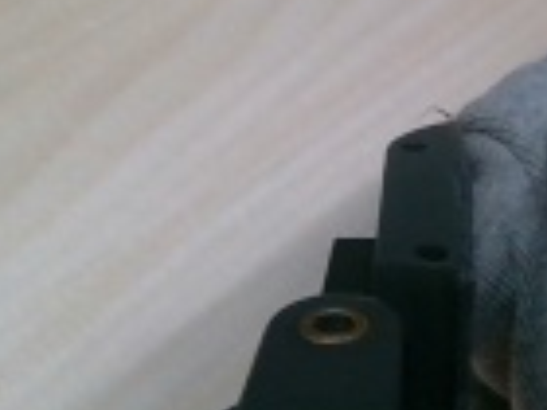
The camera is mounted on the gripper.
- Between the spot at pixel (80, 201) and the spot at pixel (146, 349), what's the distance?
A. 0.02 m B. 0.04 m
- B. 0.04 m
- I'd like the distance from the camera to the spot at pixel (341, 408).
A. 0.10 m B. 0.04 m C. 0.06 m
- C. 0.06 m
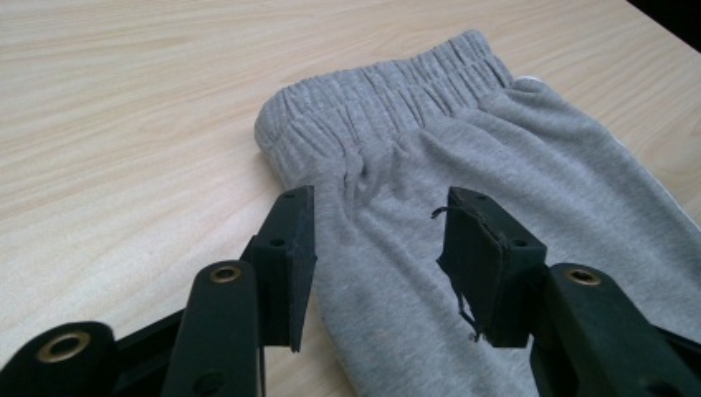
- Between the spot at pixel (101, 255) and the spot at pixel (543, 62), what's the distance?
A. 0.33 m B. 0.61 m
- A. 0.33 m
- I'd like the distance from the camera to the spot at pixel (379, 80).
A. 0.09 m B. 0.40 m C. 0.04 m D. 0.19 m
- D. 0.19 m
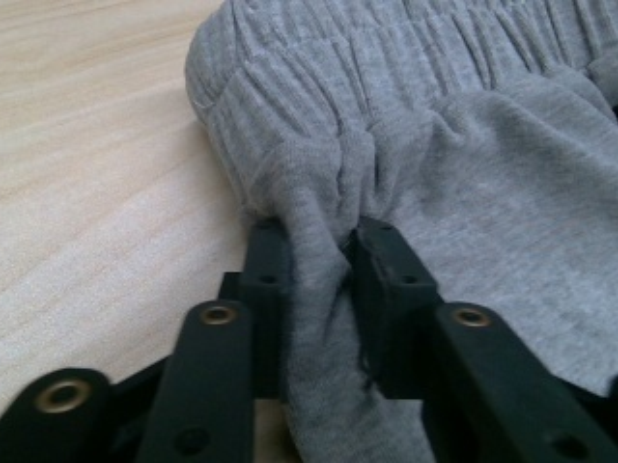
- Between the spot at pixel (348, 89) and the spot at pixel (400, 238), what's the distance?
A. 0.05 m B. 0.03 m C. 0.08 m D. 0.14 m
- A. 0.05 m
- I'd like the distance from the camera to the spot at pixel (10, 197).
A. 0.06 m B. 0.11 m
- B. 0.11 m
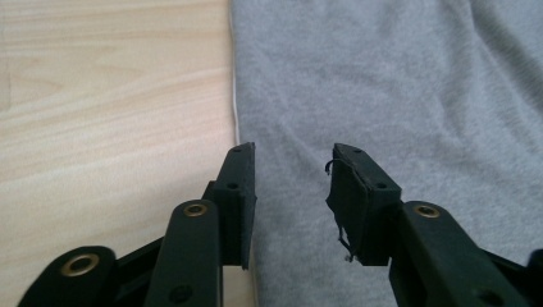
- Between the spot at pixel (243, 119) and the spot at pixel (542, 150), what's the distance?
A. 0.10 m B. 0.20 m
- B. 0.20 m
- I'd like the distance from the camera to the spot at pixel (243, 276).
A. 0.05 m B. 0.12 m C. 0.08 m
- B. 0.12 m
